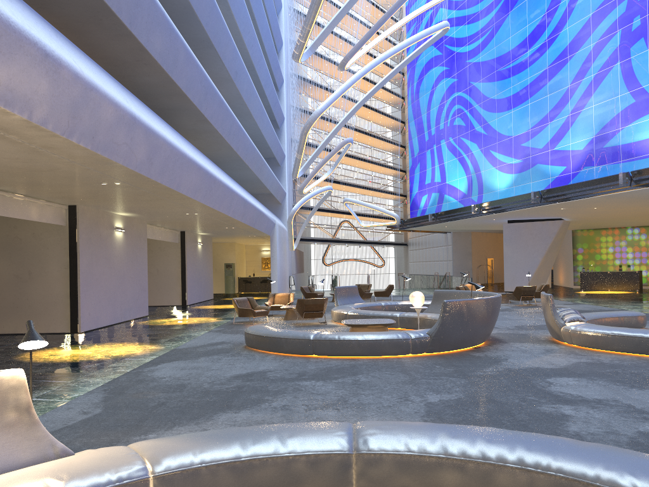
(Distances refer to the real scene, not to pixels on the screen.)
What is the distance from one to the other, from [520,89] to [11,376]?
93.7 ft

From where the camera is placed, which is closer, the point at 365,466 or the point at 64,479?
the point at 64,479

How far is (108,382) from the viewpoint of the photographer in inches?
324

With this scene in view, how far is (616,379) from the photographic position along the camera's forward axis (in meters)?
7.69

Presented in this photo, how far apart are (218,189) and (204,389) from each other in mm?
9727

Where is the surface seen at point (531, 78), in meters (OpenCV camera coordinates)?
(9.99, -8.86, 27.11)

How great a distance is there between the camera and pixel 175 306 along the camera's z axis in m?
25.4

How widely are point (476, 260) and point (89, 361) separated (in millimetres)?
39092

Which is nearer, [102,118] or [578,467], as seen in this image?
[578,467]

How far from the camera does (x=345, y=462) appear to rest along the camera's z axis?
152 inches

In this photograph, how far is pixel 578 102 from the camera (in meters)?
24.1

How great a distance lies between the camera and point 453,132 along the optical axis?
34.4 meters

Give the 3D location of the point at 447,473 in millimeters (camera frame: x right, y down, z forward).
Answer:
(818, 1397, 3726)

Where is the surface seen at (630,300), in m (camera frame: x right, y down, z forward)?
(12.51, 1.56, 22.99)

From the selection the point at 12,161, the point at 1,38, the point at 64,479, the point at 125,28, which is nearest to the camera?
the point at 64,479

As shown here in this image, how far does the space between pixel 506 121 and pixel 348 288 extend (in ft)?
52.2

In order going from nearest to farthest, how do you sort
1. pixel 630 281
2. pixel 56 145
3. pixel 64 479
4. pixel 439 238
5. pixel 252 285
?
pixel 64 479 < pixel 56 145 < pixel 630 281 < pixel 252 285 < pixel 439 238

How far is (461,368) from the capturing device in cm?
878

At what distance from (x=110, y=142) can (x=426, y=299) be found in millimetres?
19759

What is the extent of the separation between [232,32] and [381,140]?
3284 cm

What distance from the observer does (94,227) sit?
16.0 meters

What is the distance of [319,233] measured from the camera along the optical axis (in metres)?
46.4

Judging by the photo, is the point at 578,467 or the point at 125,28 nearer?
the point at 578,467
